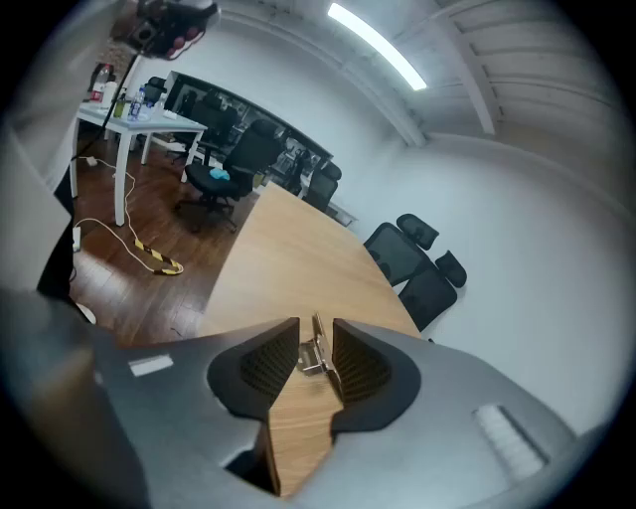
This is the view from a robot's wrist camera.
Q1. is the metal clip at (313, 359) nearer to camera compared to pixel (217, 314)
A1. No.

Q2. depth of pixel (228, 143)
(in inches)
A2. 83.4 in.

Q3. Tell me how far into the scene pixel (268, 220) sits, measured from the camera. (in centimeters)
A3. 41.7 cm.

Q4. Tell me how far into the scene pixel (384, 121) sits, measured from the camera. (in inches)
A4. 68.7 in.

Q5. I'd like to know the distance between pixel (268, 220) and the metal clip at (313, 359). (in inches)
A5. 14.3 in.

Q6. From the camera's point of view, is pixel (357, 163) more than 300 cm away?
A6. No.

